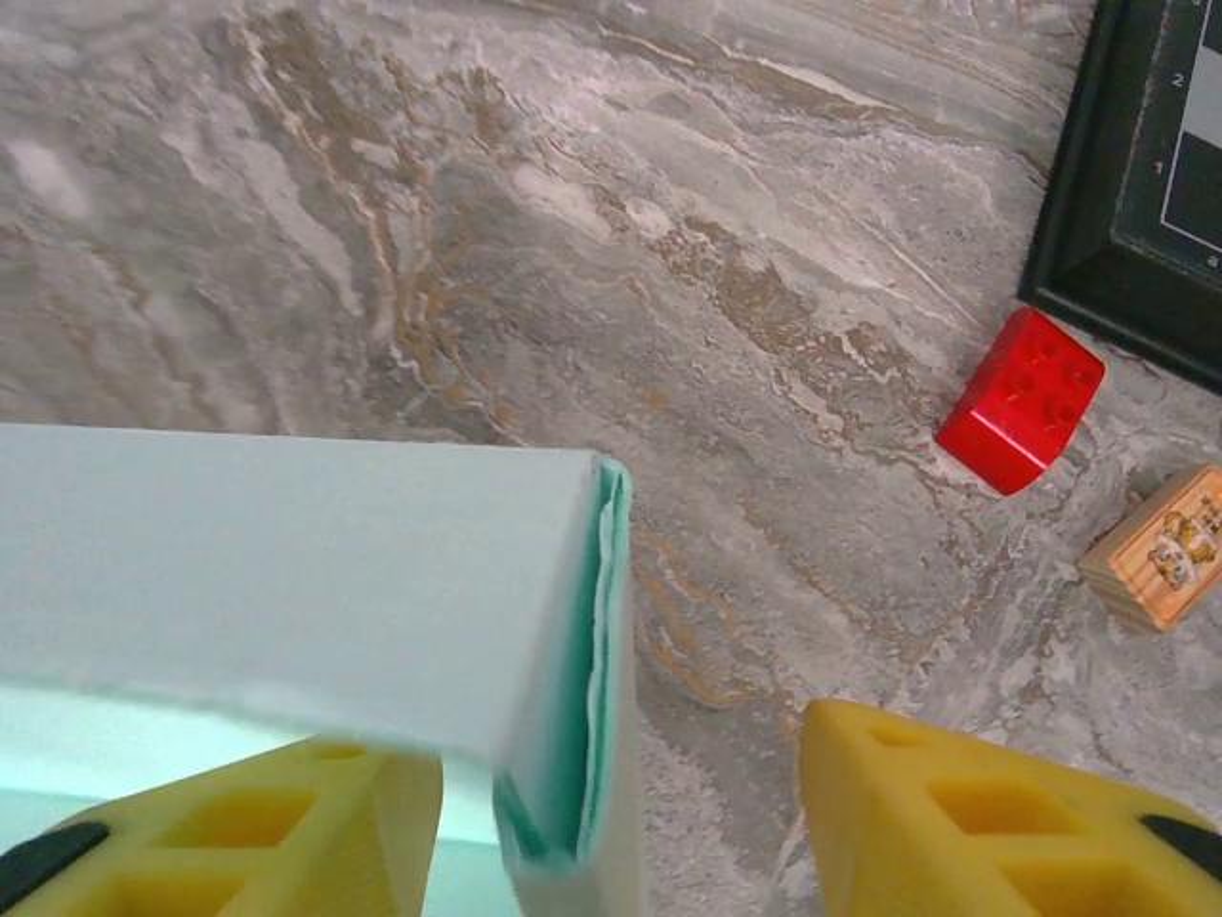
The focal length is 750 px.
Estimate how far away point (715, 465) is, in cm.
24.1
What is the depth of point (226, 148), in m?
0.239
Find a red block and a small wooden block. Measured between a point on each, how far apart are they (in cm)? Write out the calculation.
Red block: at (1024, 402), depth ≈ 24.3 cm
Small wooden block: at (1152, 568), depth ≈ 24.2 cm
Offset across the image ≈ 6.9 cm
Depth offset = 24.3 - 24.2 = 0.1 cm
Straight-line distance = √(offset across the image² + depth offset²) = √(6.9² + 0.1²) = 6.9 cm
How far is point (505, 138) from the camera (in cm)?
25.6
